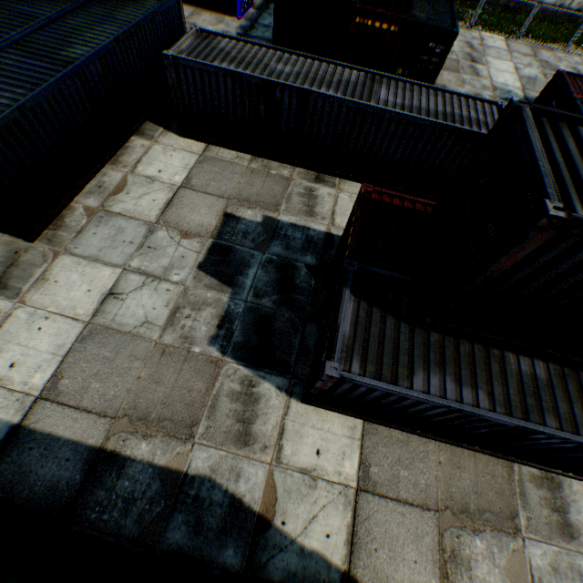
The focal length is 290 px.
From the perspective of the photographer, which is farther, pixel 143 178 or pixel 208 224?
pixel 143 178

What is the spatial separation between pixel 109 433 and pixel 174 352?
226 centimetres

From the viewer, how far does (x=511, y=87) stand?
18.7 metres

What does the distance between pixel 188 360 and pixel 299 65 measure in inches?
440

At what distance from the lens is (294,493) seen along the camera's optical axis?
6.67 metres

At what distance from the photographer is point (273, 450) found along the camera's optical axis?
23.1ft

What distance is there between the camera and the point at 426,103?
10.6m

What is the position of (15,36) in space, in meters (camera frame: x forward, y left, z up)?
(9.52, 9.00, 8.32)

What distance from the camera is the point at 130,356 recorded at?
25.5 feet

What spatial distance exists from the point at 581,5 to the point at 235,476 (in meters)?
44.8

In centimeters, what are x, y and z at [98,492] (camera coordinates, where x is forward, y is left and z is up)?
(629, 415, -433)

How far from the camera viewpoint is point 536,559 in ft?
21.5

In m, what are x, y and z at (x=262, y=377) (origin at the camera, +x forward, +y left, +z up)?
(7.88, 0.78, -2.33)

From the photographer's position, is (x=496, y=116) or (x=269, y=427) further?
(x=496, y=116)

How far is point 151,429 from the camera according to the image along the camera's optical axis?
6.98 metres

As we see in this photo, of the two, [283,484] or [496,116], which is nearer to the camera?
[283,484]

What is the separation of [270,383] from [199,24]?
2252 centimetres

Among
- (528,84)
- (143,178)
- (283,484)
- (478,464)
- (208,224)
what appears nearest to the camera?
(283,484)

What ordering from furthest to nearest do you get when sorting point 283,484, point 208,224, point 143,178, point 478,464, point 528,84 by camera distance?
point 528,84
point 143,178
point 208,224
point 478,464
point 283,484

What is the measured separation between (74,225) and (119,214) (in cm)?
141

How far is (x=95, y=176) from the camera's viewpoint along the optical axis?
10844 mm

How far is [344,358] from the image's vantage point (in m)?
5.39

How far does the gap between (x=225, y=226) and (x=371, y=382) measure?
755 cm
